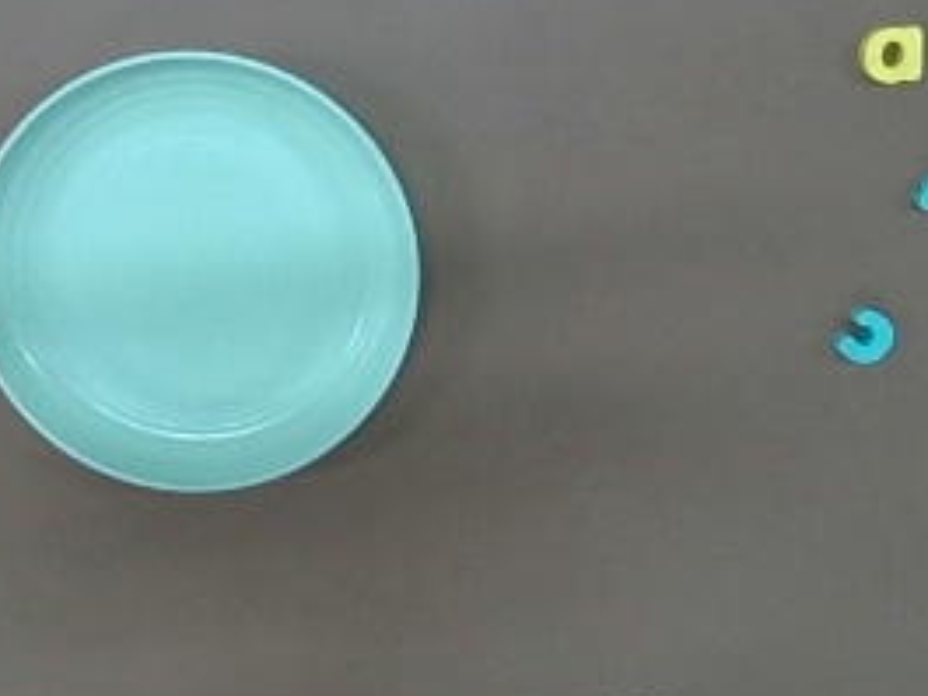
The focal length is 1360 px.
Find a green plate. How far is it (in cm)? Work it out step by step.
Pixel: (190, 271)
Edge pixels: (192, 54), (192, 491)
Size in the image = 491 − 54 = 437 px
Physical size ≈ 19.7 cm
Depth = focal length × physical size ÷ size in the image = 1360 × 19.7 ÷ 437 = 61.3 cm
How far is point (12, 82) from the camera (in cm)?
60.1
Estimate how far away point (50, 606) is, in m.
0.649
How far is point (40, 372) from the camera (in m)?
0.616
